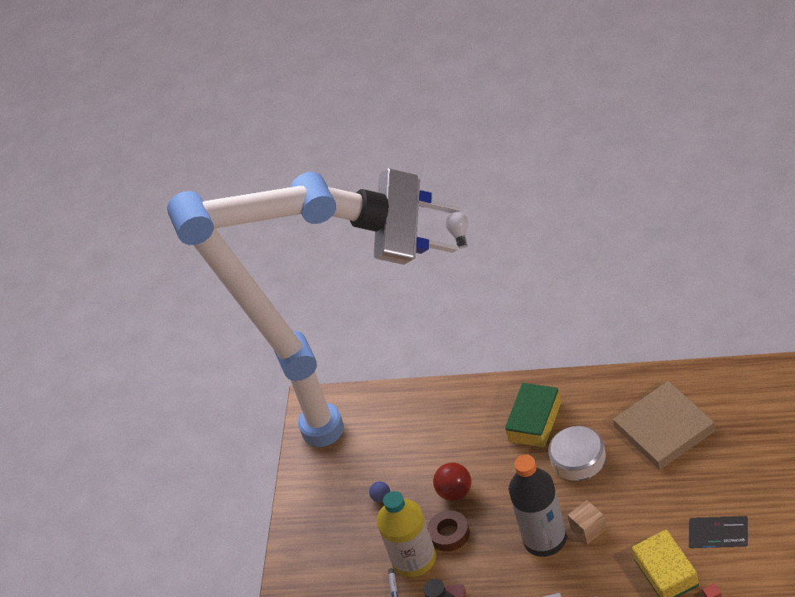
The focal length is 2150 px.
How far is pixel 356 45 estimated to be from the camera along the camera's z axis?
17.665 feet

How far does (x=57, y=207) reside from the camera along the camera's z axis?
5217mm

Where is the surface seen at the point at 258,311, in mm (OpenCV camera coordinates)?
(-206, 19, 3186)

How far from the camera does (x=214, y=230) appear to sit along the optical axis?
10.059 feet

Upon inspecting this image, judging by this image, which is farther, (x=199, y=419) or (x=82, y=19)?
(x=82, y=19)

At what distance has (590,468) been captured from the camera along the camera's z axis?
10.688 ft

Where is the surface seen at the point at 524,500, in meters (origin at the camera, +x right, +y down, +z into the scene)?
(0.184, 0.291, 3.103)

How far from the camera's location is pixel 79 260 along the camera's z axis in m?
5.080

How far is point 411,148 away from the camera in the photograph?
5.099 meters

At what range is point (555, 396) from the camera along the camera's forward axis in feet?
10.989

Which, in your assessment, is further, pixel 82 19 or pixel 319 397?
pixel 82 19

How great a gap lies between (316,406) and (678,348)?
1368 mm

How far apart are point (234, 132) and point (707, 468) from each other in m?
2.297

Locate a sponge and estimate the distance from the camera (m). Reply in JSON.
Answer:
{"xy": [665, 565], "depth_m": 3.103}

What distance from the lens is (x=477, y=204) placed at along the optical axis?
4.933 m

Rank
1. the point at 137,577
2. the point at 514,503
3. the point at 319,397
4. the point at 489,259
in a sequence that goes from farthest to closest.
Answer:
the point at 489,259 → the point at 137,577 → the point at 319,397 → the point at 514,503

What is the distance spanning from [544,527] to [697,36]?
2277 mm

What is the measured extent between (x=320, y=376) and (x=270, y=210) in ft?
5.329
